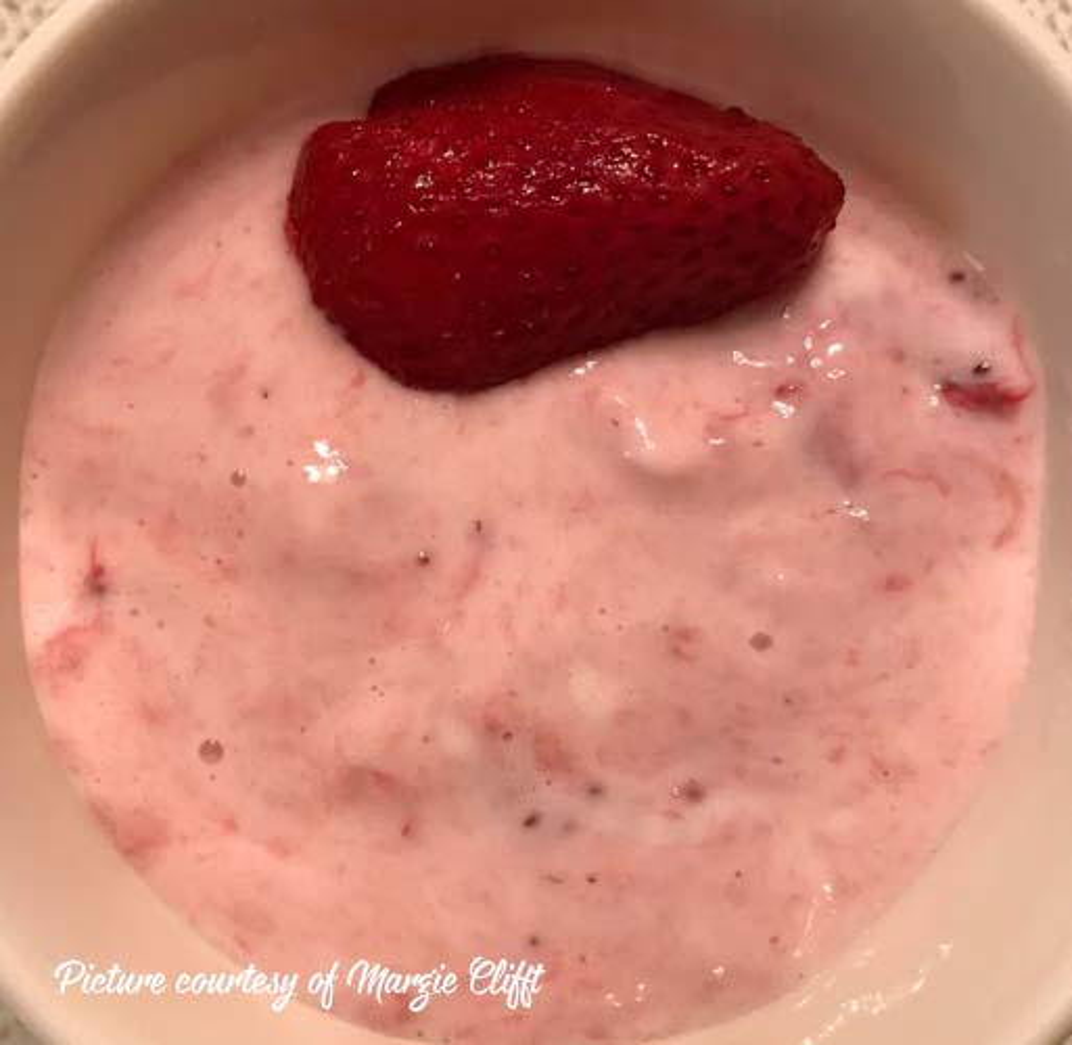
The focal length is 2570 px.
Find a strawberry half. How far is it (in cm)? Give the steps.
Location: (544, 218)
Endpoints: (289, 235), (841, 193)
Size in the image = √((841 - 289)² + (235 - 193)²) = 554 px
True size ≈ 4.2 cm
Depth = focal length · true size / size in the image = 2570 · 4.2 / 554 = 19.5 cm
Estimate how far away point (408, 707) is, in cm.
19.8
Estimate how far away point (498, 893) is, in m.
0.20
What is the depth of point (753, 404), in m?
0.20
